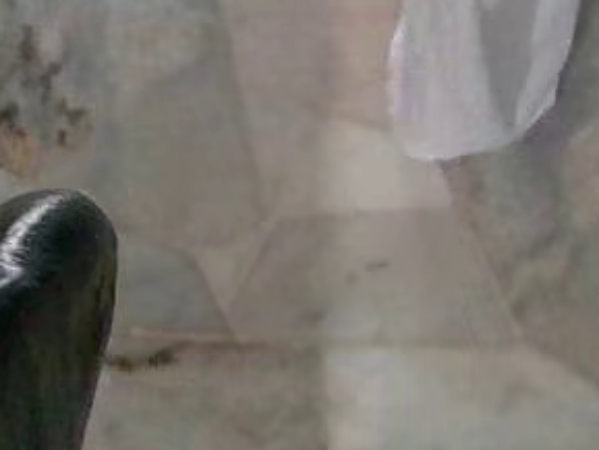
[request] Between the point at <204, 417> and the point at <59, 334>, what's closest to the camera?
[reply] point at <59, 334>
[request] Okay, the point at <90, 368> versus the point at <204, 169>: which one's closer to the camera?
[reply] point at <90, 368>
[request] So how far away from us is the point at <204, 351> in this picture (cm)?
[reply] 73.6
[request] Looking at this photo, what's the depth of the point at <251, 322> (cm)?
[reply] 73.6
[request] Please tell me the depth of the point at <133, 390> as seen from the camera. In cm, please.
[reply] 73.8
